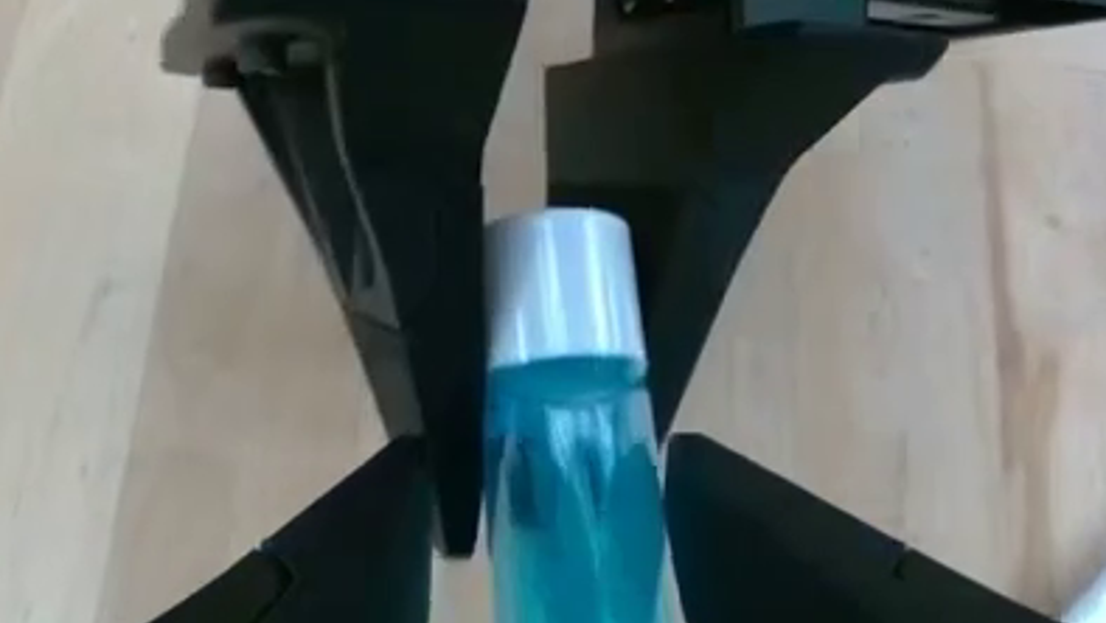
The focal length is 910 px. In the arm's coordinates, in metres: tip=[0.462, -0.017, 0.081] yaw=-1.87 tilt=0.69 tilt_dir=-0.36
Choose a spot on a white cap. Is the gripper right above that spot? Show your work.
White cap: pixel (562, 307)
Going straight down, the gripper lands at: (546, 464)
Offset right in the image ≈ 0.002 m
Offset up in the image ≈ 0.017 m
Image right, in the arm's axes = (cos(yaw), sin(yaw)) = (cos(-1.87), sin(-1.87)) = (-0.295, -0.956)
Image up, in the arm's axes = (-sin(yaw), cos(yaw)) = (0.956, -0.295)
Move = offset right * image right + offset up * image up = 0.002 * (-0.295, -0.956) + 0.017 * (0.956, -0.295) = (0.016, -0.007) m
Target = tip + move = (0.462, -0.017) + (0.016, -0.007) = (0.478, -0.024) m
Distance to move = sqrt(0.016^2 + (-0.007)^2) = 0.017 m
Lined up (within 0.02 m)? 0.017 < 0.02, so yes
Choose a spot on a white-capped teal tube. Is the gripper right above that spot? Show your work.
White-capped teal tube: pixel (576, 531)
Going straight down, the gripper lands at: (546, 464)
Offset right in the image ≈ 0.003 m
Offset up in the image ≈ -0.009 m
Image right, in the arm's axes = (cos(yaw), sin(yaw)) = (cos(-1.87), sin(-1.87)) = (-0.295, -0.956)
Image up, in the arm's axes = (-sin(yaw), cos(yaw)) = (0.956, -0.295)
Move = offset right * image right + offset up * image up = 0.003 * (-0.295, -0.956) + (-0.009) * (0.956, -0.295) = (-0.009, 0.000) m
Target = tip + move = (0.462, -0.017) + (-0.009, 0.000) = (0.453, -0.017) m
Distance to move = sqrt((-0.009)^2 + 0.000^2) = 0.009 m
Lined up (within 0.02 m)? 0.009 < 0.02, so yes
